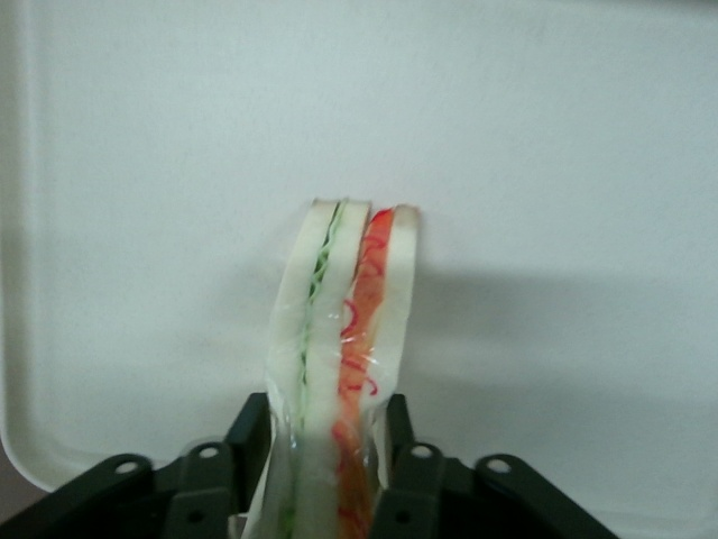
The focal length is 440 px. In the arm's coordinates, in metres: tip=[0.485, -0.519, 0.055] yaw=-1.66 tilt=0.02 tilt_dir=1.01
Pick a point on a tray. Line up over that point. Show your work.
Tray: pixel (175, 131)
Where the gripper would land: (329, 414)
Gap right in the picture ~ -0.071 m
Gap up in the picture ~ 0.111 m
Picture right, in the arm's axes = (cos(yaw), sin(yaw)) = (cos(-1.66), sin(-1.66)) = (-0.089, -0.996)
Picture up, in the arm's axes = (-sin(yaw), cos(yaw)) = (0.996, -0.089)
Move = gap right * picture right + gap up * picture up = -0.071 * (-0.089, -0.996) + 0.111 * (0.996, -0.089) = (0.117, 0.061) m
New position = tip + move = (0.485, -0.519) + (0.117, 0.061) = (0.602, -0.458) m
Distance to move = sqrt(0.117**2 + 0.061**2) = 0.132 m
Lined up before moving (within 0.02 m)? 0.132 >= 0.02, so no
